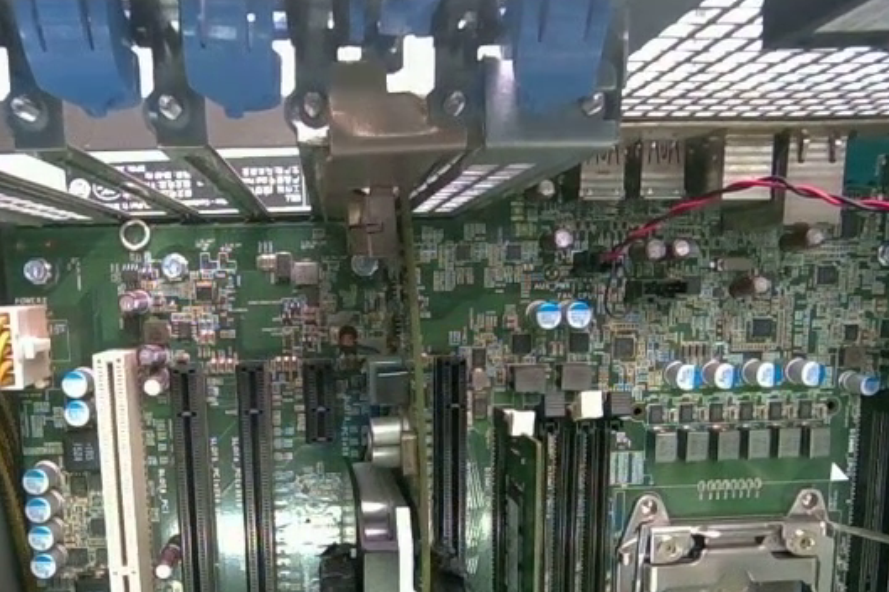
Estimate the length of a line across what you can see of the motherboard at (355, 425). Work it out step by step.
Actual span: about 27.5 cm
Edges: (20, 403), (856, 458)
Span in the image = sqrt((856 - 20)^2 + (458 - 403)^2) = 838 px
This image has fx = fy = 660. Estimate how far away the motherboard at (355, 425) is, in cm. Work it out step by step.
Distance = focal length * actual span / span in the image = 660 * 27.5 / 838 = 21.7 cm
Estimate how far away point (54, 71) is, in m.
0.081
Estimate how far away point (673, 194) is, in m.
0.192
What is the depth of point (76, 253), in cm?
20.1
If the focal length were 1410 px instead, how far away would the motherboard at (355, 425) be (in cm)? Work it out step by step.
Distance = focal length * actual span / span in the image = 1410 * 27.5 / 838 = 46.3 cm
